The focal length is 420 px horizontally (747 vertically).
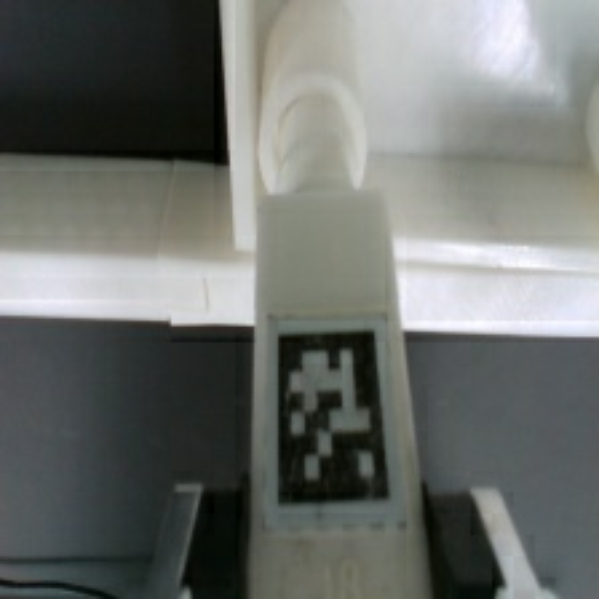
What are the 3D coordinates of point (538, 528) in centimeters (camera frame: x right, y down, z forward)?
(17.8, 10.0, 32.1)

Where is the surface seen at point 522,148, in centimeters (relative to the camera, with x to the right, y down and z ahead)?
(8.4, -3.2, 16.3)

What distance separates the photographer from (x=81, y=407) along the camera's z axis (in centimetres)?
25.0

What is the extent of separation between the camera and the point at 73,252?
0.150 m

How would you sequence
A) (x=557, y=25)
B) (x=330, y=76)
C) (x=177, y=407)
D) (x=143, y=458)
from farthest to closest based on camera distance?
(x=143, y=458) → (x=177, y=407) → (x=557, y=25) → (x=330, y=76)

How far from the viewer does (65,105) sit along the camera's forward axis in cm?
15.6

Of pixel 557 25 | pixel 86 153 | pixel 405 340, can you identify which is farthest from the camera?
pixel 405 340

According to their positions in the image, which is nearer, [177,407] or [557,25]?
[557,25]

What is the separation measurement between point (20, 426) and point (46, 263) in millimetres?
145

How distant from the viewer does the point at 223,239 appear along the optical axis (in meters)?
0.155

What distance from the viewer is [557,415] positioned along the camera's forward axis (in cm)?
25.2

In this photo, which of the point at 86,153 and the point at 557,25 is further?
the point at 86,153

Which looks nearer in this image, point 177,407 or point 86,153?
point 86,153

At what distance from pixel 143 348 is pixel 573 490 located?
289 millimetres

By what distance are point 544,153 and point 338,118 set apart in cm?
10.5

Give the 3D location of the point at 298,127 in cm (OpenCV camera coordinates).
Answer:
(-0.1, -2.4, 10.6)

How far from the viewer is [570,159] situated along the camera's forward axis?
165mm

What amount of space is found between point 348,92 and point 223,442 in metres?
0.193

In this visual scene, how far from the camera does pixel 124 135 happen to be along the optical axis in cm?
16.3

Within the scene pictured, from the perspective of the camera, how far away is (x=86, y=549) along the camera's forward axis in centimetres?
34.2

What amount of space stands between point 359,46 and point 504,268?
0.226ft

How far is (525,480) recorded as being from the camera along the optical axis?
28.8cm
